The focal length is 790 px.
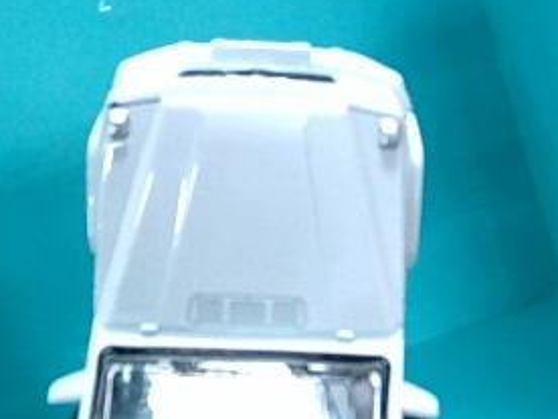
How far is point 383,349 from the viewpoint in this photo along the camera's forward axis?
0.116 metres

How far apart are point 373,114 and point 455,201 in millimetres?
166

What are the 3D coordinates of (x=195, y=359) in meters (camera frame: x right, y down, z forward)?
(-0.012, 0.021, 0.114)

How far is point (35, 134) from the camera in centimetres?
25.8

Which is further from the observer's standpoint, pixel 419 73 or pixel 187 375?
pixel 419 73

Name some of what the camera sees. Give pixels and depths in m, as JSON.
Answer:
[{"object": "jeep", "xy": [251, 237], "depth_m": 0.113}]

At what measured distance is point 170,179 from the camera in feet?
0.370

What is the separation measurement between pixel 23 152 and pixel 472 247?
0.158 meters

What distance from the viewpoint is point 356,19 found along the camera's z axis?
245 millimetres

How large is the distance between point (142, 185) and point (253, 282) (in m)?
0.021

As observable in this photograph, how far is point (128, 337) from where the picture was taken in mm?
114

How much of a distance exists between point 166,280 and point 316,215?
0.91 inches

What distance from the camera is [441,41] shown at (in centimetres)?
24.9

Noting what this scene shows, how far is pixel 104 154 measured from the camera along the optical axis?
0.116 meters

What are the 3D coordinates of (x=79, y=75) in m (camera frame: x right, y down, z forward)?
(-0.064, -0.043, 0.250)

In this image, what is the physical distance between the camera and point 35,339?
0.289 m

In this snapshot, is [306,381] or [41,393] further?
[41,393]
